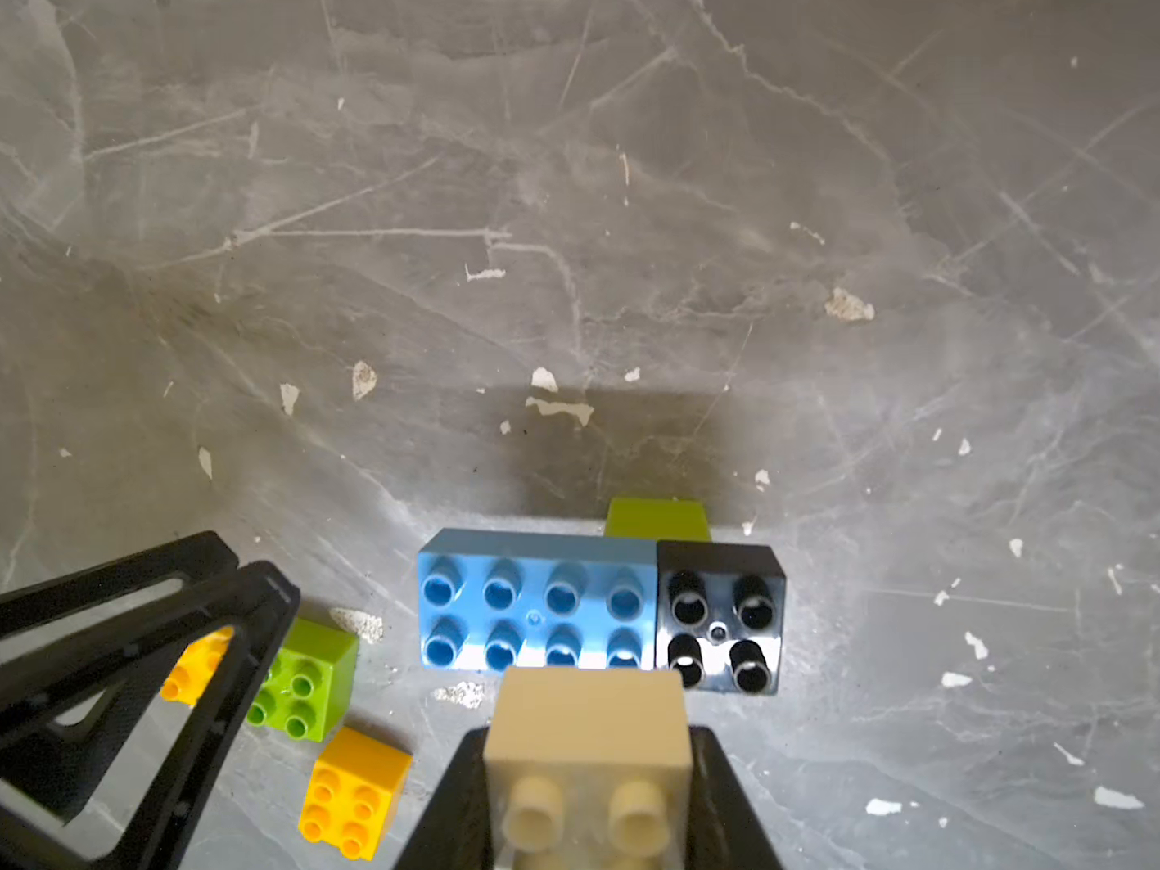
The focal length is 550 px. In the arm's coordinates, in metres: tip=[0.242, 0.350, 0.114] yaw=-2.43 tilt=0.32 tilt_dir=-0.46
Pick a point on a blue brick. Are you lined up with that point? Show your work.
Blue brick: pixel (531, 600)
Spot straight below the gripper: (582, 759)
Offset right in the image: about -0.020 m
Offset up in the image: about 0.005 m
Image right, in the arm's axes = (cos(yaw), sin(yaw)) = (cos(-2.43), sin(-2.43)) = (-0.757, -0.653)
Image up, in the arm's axes = (-sin(yaw), cos(yaw)) = (0.653, -0.757)
Move = offset right * image right + offset up * image up = -0.020 * (-0.757, -0.653) + 0.005 * (0.653, -0.757) = (0.018, 0.009) m
New position = tip + move = (0.242, 0.350) + (0.018, 0.009) = (0.260, 0.359) m
Length of the move = sqrt(0.018^2 + 0.009^2) = 0.02012 m
Lined up (within 0.02 m)? 0.02012 >= 0.02, so no
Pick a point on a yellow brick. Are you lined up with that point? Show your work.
Yellow brick: pixel (362, 771)
Spot straight below the gripper: (582, 759)
Offset right in the image: about -0.097 m
Offset up in the image: about -0.084 m
Image right, in the arm's axes = (cos(yaw), sin(yaw)) = (cos(-2.43), sin(-2.43)) = (-0.757, -0.653)
Image up, in the arm's axes = (-sin(yaw), cos(yaw)) = (0.653, -0.757)
Move = offset right * image right + offset up * image up = -0.097 * (-0.757, -0.653) + (-0.084) * (0.653, -0.757) = (0.019, 0.127) m
New position = tip + move = (0.242, 0.350) + (0.019, 0.127) = (0.261, 0.477) m
Length of the move = sqrt(0.019^2 + 0.127^2) = 0.128 m
Lined up (within 0.02 m)? 0.128 >= 0.02, so no
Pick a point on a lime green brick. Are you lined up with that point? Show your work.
Lime green brick: pixel (302, 699)
Spot straight below the gripper: (582, 759)
Offset right in the image: about -0.117 m
Offset up in the image: about -0.056 m (measured parallel to the ground, though from here the point appears above the landing spot)
Image right, in the arm's axes = (cos(yaw), sin(yaw)) = (cos(-2.43), sin(-2.43)) = (-0.757, -0.653)
Image up, in the arm's axes = (-sin(yaw), cos(yaw)) = (0.653, -0.757)
Move = offset right * image right + offset up * image up = -0.117 * (-0.757, -0.653) + (-0.056) * (0.653, -0.757) = (0.052, 0.119) m
New position = tip + move = (0.242, 0.350) + (0.052, 0.119) = (0.294, 0.469) m
Length of the move = sqrt(0.052^2 + 0.119^2) = 0.130 m
Lined up (within 0.02 m)? 0.130 >= 0.02, so no
